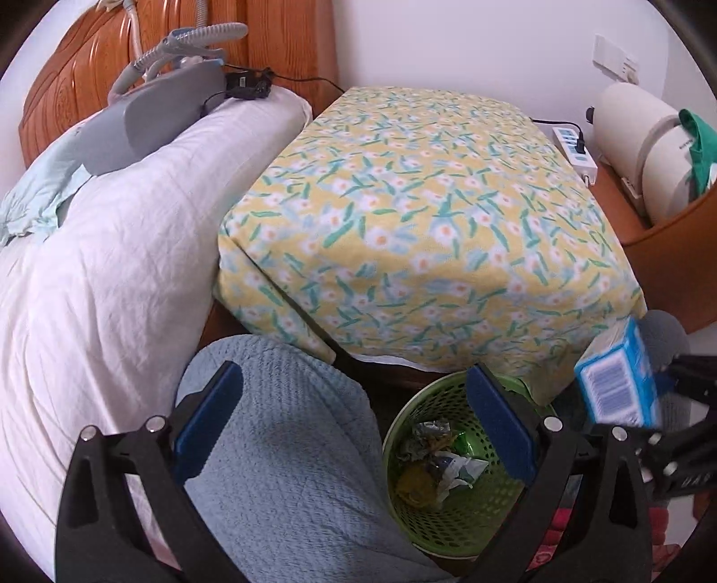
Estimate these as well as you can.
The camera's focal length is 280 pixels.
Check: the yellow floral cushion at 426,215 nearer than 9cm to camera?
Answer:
No
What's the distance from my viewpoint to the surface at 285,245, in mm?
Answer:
214mm
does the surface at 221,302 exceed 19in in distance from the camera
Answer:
No
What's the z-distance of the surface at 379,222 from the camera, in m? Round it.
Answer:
0.20m
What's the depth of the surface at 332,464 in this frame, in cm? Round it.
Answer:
16cm
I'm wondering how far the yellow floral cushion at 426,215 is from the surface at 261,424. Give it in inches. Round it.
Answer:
7in
